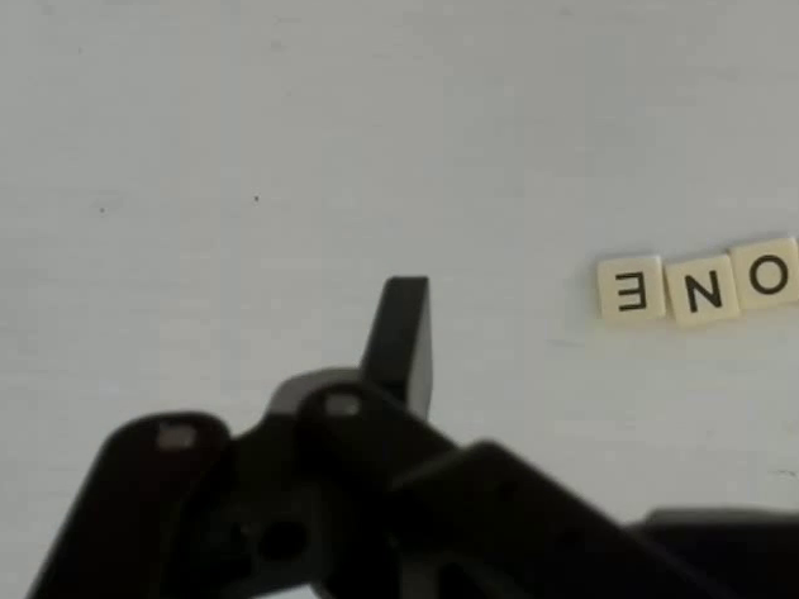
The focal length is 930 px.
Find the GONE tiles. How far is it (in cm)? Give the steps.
Position in the image: (755, 276)
Edge pixels: (729, 249), (738, 317)
Size in the image = √((738 − 729)² + (317 − 249)²) = 69 px
Actual size ≈ 2.0 cm
Depth = focal length × actual size / size in the image = 930 × 2.0 / 69 = 27.0 cm
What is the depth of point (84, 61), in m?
0.262
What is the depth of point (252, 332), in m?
0.277
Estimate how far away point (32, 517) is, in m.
0.296
